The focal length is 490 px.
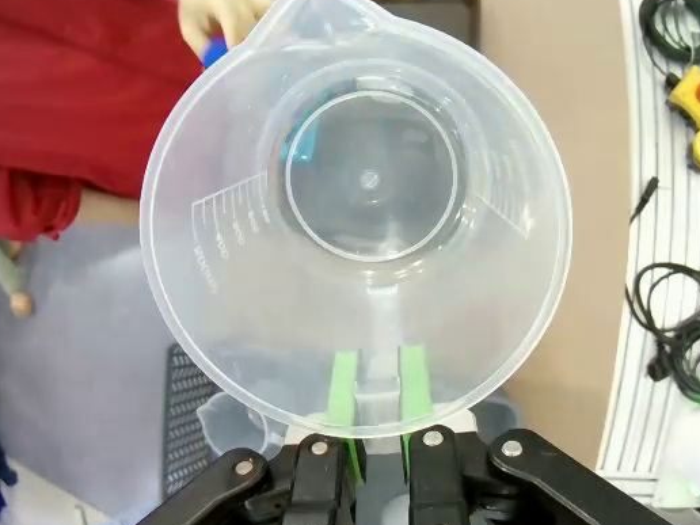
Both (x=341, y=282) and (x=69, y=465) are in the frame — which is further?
(x=69, y=465)

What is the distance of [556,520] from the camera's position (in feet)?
0.27

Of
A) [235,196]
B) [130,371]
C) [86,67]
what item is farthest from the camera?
[130,371]

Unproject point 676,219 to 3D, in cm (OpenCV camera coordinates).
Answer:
(52.8, -6.6, 67.4)

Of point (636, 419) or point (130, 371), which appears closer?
point (636, 419)

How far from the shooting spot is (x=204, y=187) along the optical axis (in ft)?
0.39

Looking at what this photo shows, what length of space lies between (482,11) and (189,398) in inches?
27.66

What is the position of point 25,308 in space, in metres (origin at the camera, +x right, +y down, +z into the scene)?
(-1.546, 0.231, 1.989)

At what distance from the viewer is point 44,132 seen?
571 millimetres

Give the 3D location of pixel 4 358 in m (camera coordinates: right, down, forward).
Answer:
(-1.832, 0.529, 2.138)

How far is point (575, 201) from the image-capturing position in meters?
0.60

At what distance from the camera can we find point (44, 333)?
2.04m

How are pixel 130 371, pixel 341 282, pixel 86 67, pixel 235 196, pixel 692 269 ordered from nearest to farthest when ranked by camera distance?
pixel 235 196
pixel 341 282
pixel 86 67
pixel 692 269
pixel 130 371

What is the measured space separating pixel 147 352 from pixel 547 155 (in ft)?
6.57

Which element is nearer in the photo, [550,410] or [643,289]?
[550,410]

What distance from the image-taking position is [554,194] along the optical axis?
0.316 feet

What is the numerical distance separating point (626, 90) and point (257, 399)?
0.68m

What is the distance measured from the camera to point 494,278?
131mm

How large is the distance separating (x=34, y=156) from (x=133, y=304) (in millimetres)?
1408

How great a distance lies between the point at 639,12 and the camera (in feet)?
2.21

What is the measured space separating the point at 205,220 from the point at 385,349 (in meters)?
0.06

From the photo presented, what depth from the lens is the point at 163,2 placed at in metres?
0.67

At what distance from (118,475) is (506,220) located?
2.28 meters
